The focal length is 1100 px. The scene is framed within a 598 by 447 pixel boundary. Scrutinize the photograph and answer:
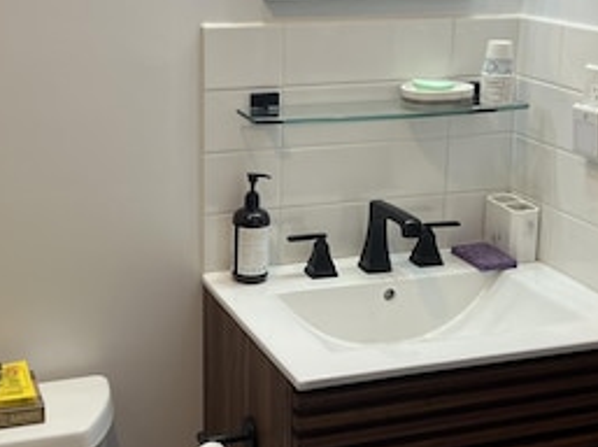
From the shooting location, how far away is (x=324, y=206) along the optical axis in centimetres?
205

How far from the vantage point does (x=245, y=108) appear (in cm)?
195

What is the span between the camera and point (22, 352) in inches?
76.2

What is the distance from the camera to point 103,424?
1.84 metres

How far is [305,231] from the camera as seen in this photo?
2.05 metres

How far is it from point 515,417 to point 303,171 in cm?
58

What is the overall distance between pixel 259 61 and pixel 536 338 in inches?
26.4

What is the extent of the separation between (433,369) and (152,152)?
628 millimetres

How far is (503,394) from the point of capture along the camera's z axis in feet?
5.67

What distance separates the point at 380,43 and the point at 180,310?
61 cm

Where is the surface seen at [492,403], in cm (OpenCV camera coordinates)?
(30, 28, 173)

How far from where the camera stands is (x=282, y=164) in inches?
78.8

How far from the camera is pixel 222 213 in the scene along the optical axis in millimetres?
1992

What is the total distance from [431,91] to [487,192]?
0.88ft

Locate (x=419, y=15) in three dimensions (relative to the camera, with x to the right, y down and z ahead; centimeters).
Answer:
(23, -39, 203)

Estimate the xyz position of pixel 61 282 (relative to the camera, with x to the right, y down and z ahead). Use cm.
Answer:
(-42, 10, 193)

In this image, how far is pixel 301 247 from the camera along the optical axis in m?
2.06
